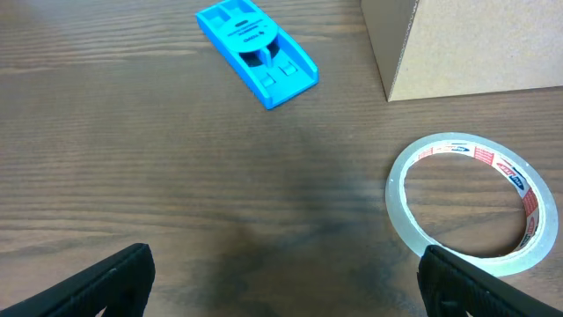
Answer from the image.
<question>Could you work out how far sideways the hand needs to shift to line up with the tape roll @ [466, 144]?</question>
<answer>About 12.5 centimetres to the right, I think.</answer>
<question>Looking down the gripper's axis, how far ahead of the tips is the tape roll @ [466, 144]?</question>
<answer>10.7 centimetres ahead.</answer>
